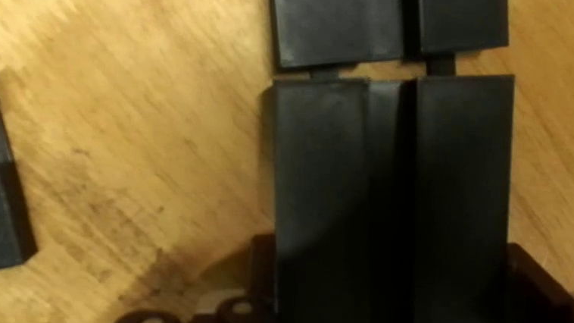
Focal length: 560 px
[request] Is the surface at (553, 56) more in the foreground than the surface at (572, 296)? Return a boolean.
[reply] False
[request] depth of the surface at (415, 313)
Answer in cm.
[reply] ~15.0cm.
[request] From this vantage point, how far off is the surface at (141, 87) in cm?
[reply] ~15.5cm.
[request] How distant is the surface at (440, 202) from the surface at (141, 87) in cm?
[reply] ~8.7cm.
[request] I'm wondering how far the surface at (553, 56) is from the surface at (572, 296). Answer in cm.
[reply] ~8.1cm.
